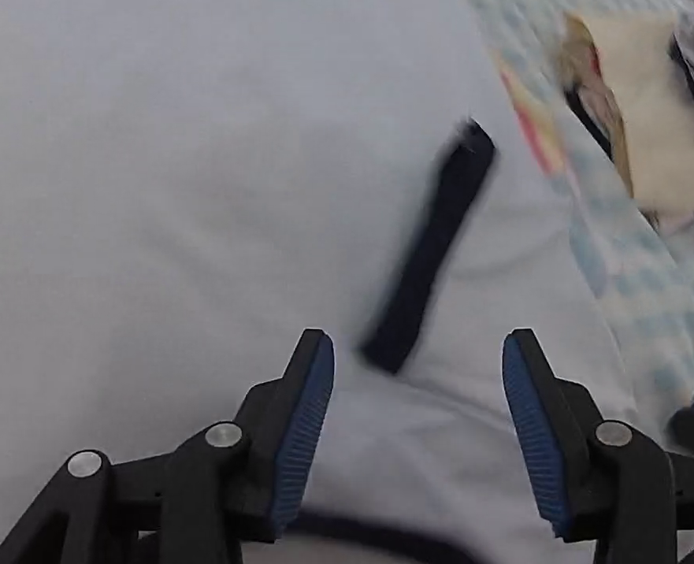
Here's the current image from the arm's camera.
Pick the nearer of the pale garment at (x=150, y=168) and the point at (x=660, y=5). Answer: the pale garment at (x=150, y=168)
Do you think the point at (x=175, y=173) or the point at (x=666, y=334) is closer to the camera? Answer: the point at (x=175, y=173)
Say the depth of the point at (x=434, y=268). [centimetres] Answer: 20.4 cm
Work out how far the point at (x=645, y=145) is from the camera's viewpoint. [centimetres] Answer: 25.3 cm
Which is the more distant of the point at (x=652, y=271) and the point at (x=154, y=323)? Answer: the point at (x=652, y=271)
